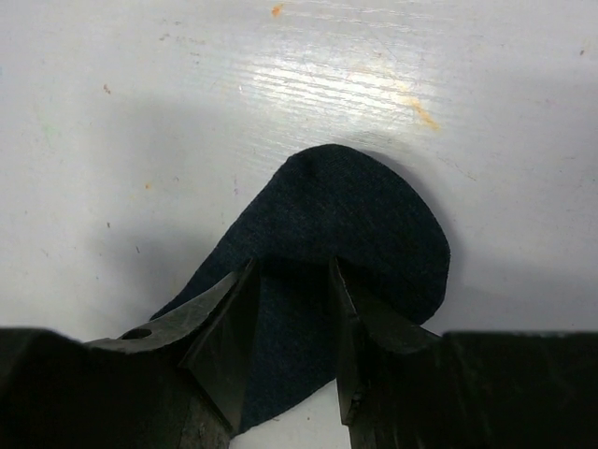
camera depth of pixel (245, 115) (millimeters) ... 158
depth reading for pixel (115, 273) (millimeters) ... 221
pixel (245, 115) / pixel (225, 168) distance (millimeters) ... 26
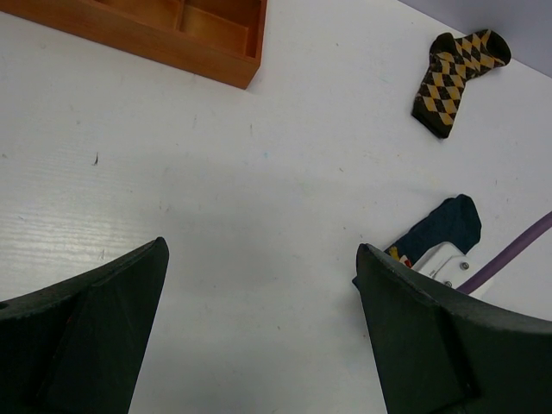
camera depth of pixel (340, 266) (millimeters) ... 396
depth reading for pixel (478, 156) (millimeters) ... 559
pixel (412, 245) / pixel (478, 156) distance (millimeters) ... 245
